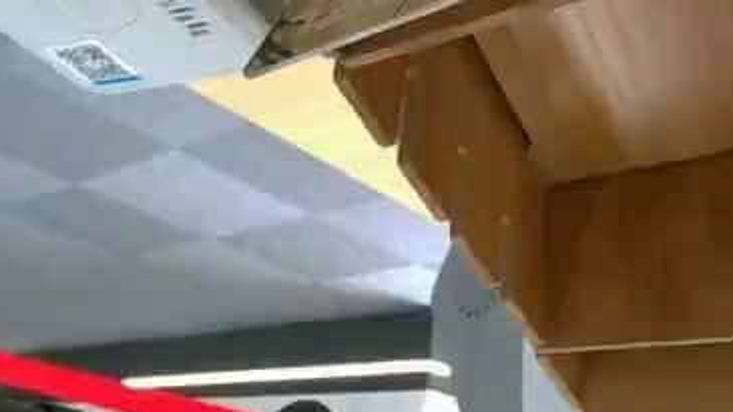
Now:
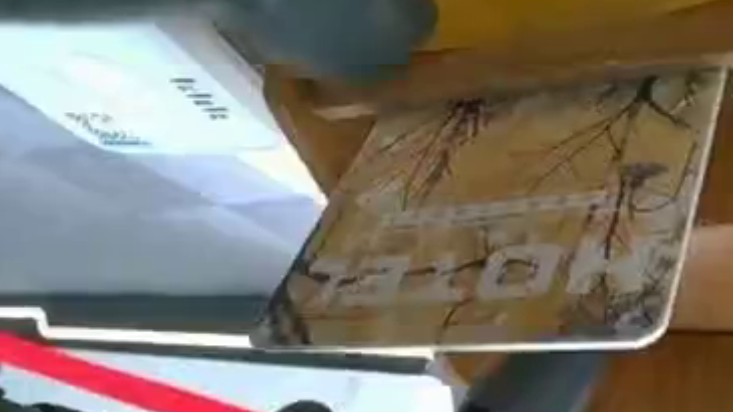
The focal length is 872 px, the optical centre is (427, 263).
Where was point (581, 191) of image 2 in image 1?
out of view
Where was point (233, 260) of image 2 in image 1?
[228, 295]
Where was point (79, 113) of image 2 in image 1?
[67, 48]
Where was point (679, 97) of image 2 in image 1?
out of view
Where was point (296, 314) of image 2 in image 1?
[278, 48]
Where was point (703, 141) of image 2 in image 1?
out of view
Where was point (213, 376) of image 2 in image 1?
out of view
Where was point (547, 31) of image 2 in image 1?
out of view
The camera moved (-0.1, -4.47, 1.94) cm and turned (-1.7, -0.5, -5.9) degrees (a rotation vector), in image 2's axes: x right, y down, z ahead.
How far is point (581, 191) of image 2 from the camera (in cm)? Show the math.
In image 1: out of view, so can't triangulate
Estimated depth ≈ 10.4 cm
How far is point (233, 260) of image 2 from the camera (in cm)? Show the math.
In image 1: (228, 295)
Lens distortion: small
With the camera's turn undone = (228, 295) rotated by (1.7, 0.5, 5.9) degrees = (235, 249)
Disparity in y = 249 − 260 = -11 px
Pixels from centre = 249 − 263 = -14 px
Depth = (focal length × move down − pixels from centre × move ahead) / disparity = (872 × (-4.47) − (-14) × 1.94) / (-11) = (-3897.84 − (-27.16)) / (-11) = -3870.68 / (-11) = 351.9 cm
